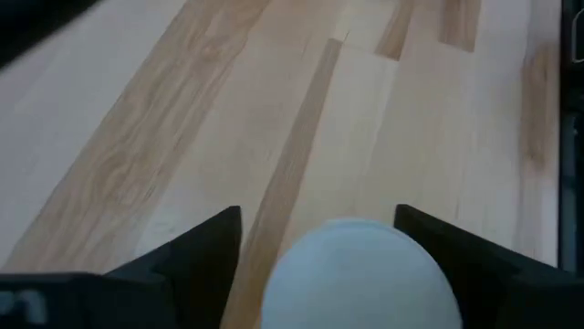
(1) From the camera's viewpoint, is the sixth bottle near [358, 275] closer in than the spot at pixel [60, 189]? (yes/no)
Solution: Yes.
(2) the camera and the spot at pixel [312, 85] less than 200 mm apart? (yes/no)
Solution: Yes.
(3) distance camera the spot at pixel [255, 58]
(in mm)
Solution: 171 mm.
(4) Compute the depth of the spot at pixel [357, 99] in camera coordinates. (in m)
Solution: 0.167 m.
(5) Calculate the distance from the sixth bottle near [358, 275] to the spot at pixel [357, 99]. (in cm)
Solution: 11.9 cm.
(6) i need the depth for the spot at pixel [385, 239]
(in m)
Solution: 0.074 m.
